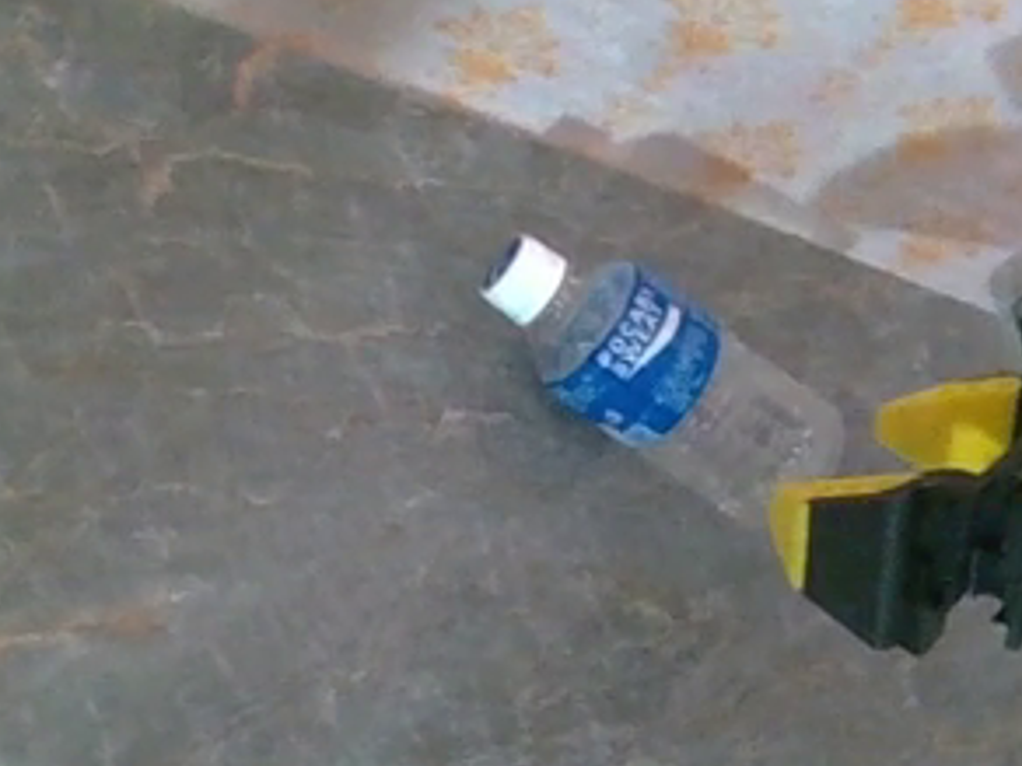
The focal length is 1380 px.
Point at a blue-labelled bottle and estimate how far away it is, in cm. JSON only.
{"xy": [624, 348], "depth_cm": 52.9}
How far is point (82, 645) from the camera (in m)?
0.42
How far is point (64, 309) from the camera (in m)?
0.46
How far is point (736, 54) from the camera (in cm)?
59.5
